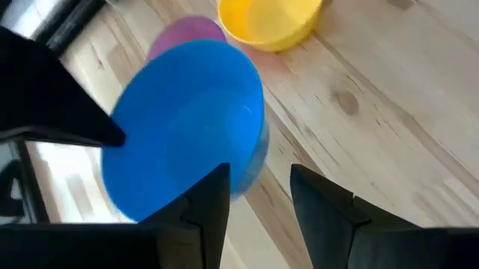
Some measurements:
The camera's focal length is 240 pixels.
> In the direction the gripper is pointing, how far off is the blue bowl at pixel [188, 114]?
Approx. 8.1 cm.
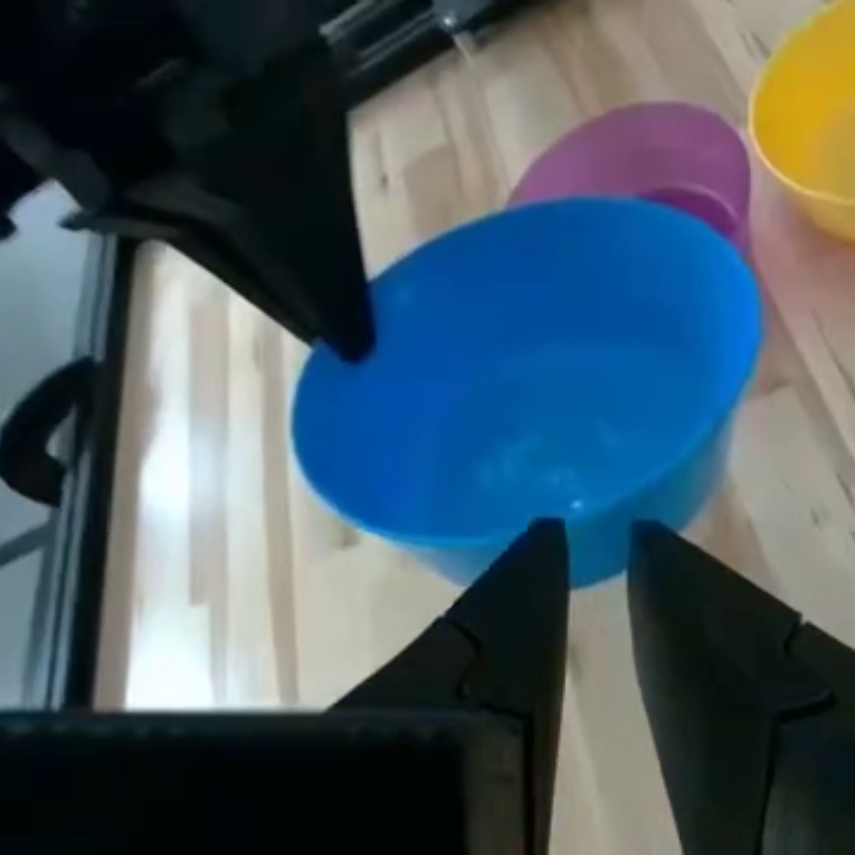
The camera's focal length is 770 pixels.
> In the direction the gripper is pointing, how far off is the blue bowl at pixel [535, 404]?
Approx. 11.7 cm.
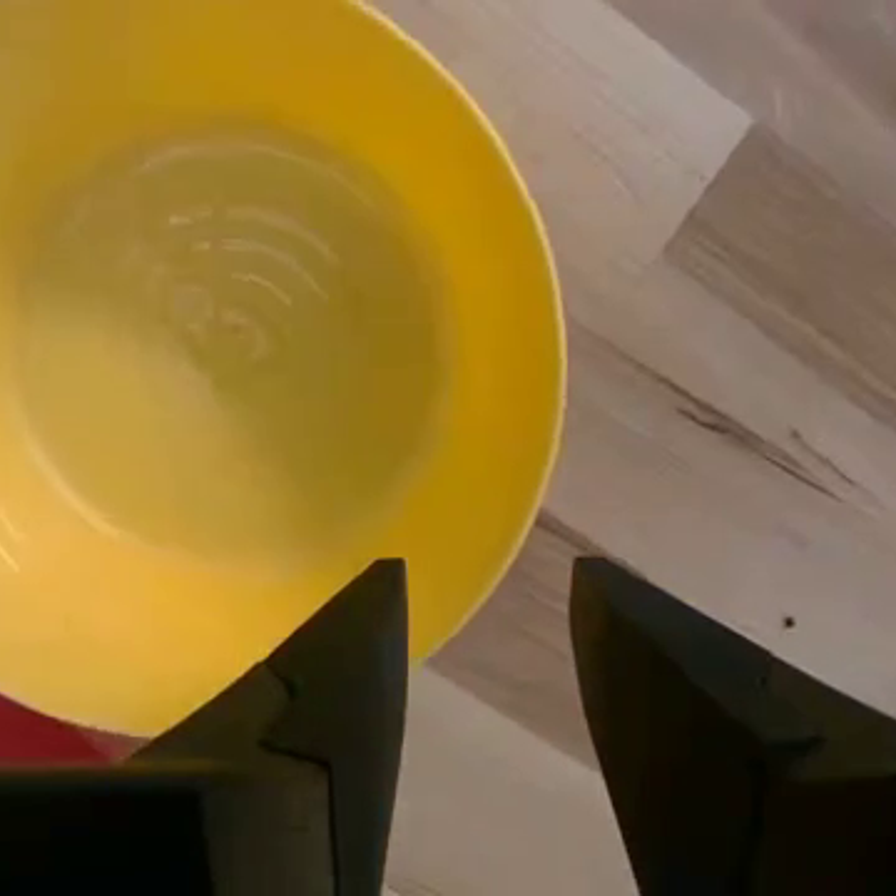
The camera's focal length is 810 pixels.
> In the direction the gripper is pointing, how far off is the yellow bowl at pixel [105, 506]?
Approx. 5.4 cm.
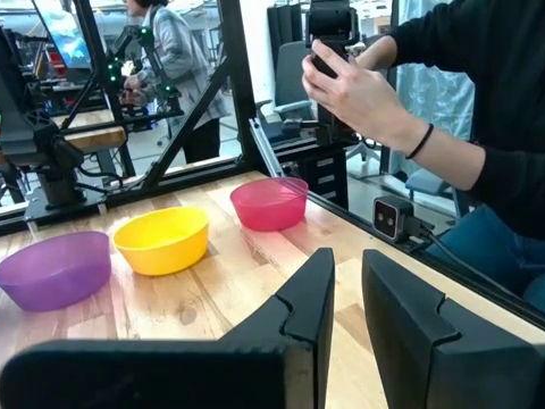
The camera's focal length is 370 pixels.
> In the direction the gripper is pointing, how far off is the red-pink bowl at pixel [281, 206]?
Approx. 39.2 cm.
